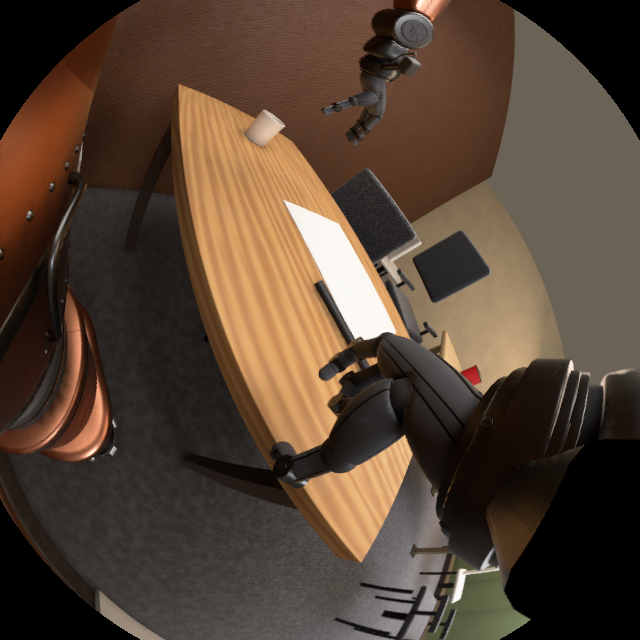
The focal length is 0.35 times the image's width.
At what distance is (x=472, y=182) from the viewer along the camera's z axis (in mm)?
2627

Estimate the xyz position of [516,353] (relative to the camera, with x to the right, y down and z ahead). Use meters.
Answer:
(3.862, 0.658, 3.098)

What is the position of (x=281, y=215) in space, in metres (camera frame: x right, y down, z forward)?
(-0.073, -0.198, 0.383)

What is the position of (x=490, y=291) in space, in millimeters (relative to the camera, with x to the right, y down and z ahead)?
(3232, -540, 3299)

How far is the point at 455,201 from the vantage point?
3.351m

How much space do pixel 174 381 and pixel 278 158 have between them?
92.6 cm

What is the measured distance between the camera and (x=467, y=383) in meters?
0.062

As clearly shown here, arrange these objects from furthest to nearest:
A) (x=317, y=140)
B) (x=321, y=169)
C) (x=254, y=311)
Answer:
(x=321, y=169)
(x=317, y=140)
(x=254, y=311)

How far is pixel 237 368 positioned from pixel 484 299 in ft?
14.923

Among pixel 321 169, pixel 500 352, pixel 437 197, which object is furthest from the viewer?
pixel 500 352

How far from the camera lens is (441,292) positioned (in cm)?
148.4

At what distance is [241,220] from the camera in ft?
0.940

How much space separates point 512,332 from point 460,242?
3.186m

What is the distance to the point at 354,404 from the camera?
0.080 meters

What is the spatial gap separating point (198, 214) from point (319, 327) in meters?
0.228

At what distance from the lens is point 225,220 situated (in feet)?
0.854

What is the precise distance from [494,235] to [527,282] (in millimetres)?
1108

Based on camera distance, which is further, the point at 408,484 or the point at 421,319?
the point at 421,319

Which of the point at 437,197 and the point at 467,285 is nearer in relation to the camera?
the point at 467,285

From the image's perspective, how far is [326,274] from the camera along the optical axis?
0.405 m

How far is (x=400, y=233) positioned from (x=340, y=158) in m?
1.247

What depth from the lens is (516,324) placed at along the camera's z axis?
10.039 feet

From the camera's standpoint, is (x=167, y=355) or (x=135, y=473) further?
(x=167, y=355)
